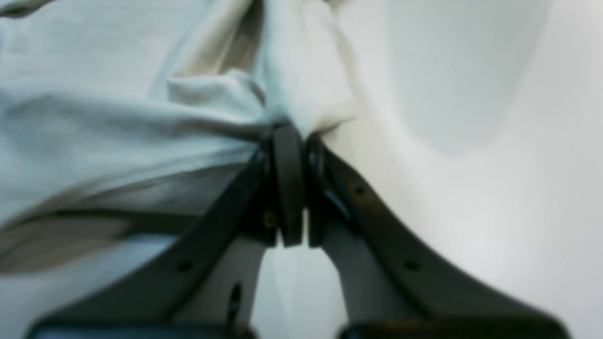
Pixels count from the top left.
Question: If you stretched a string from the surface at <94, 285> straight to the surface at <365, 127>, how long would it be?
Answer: Approx. 6.6 inches.

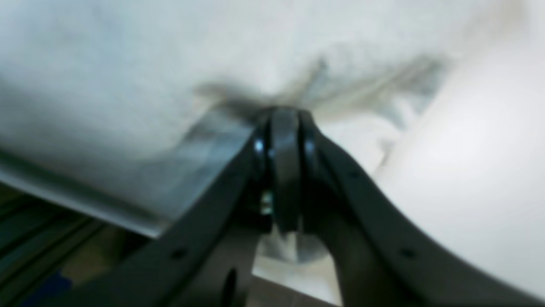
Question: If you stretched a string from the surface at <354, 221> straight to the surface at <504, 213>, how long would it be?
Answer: Approx. 6.1 inches.

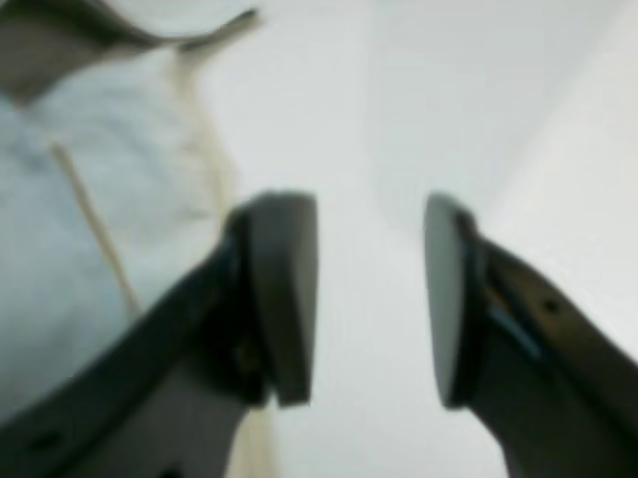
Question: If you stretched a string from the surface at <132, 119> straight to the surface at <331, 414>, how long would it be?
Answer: Approx. 6.5 inches.

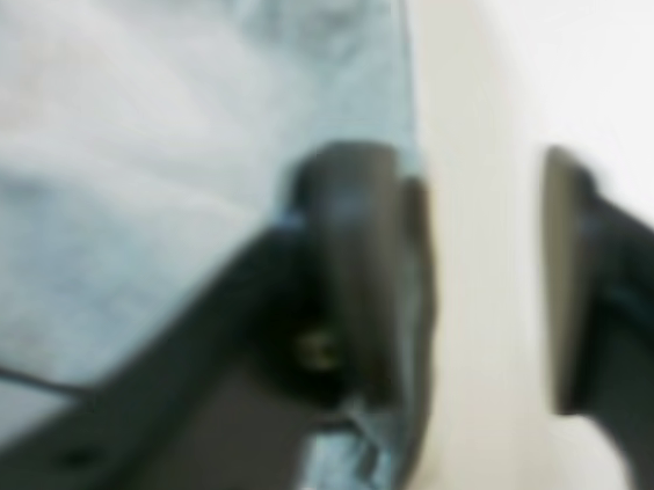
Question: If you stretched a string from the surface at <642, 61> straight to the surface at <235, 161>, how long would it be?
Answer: Approx. 4.3 inches.

